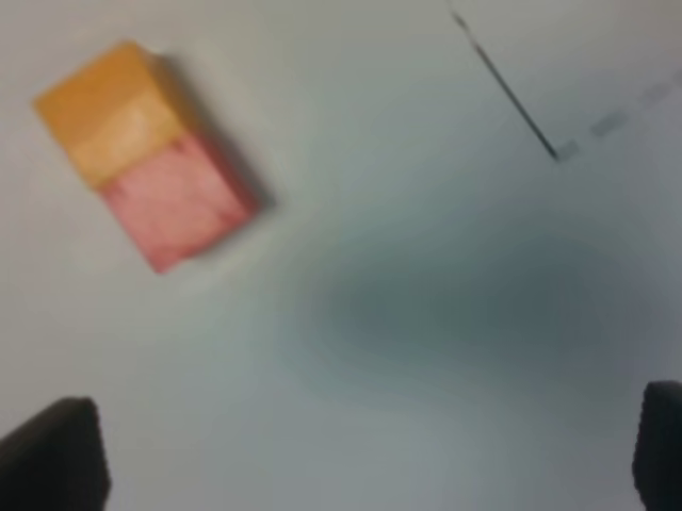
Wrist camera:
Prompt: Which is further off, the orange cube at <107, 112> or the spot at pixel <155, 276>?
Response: The spot at pixel <155, 276>.

